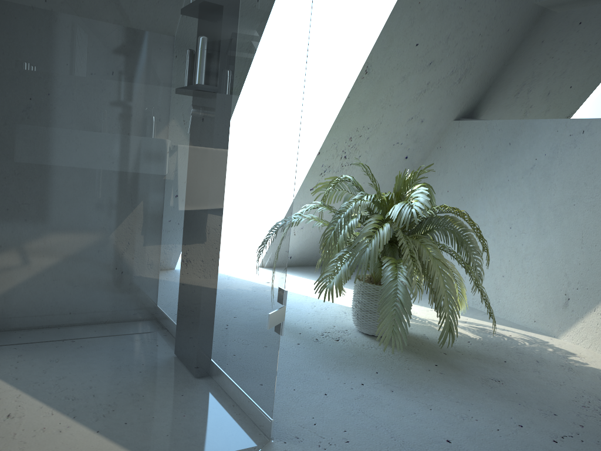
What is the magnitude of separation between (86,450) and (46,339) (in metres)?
0.23

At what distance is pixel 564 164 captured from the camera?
2920mm

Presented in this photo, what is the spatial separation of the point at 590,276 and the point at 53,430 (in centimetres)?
277

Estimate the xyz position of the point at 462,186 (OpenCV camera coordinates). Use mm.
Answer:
(1099, -265, 3539)

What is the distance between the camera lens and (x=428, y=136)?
364cm

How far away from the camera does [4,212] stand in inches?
26.3

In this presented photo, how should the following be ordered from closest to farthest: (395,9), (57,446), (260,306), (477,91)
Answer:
(57,446) < (260,306) < (395,9) < (477,91)

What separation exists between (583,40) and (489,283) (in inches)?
60.1

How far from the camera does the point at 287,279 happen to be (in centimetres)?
373

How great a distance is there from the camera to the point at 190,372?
3.67 feet

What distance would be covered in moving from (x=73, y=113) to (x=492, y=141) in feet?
10.0

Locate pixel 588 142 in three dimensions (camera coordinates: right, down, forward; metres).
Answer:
(1.55, -0.44, 2.81)

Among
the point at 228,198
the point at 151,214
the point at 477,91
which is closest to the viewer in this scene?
the point at 151,214

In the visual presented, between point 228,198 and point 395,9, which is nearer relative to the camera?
point 228,198

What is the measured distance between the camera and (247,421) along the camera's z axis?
142 centimetres

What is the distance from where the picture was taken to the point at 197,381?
1.15m

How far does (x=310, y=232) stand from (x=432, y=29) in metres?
1.68

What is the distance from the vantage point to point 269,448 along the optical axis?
5.04 ft

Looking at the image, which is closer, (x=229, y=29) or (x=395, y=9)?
(x=229, y=29)

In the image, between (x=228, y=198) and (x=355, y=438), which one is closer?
(x=228, y=198)

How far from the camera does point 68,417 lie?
81cm

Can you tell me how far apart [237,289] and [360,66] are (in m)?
2.11

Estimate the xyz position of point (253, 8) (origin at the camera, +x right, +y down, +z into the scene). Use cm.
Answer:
(-10, -48, 115)
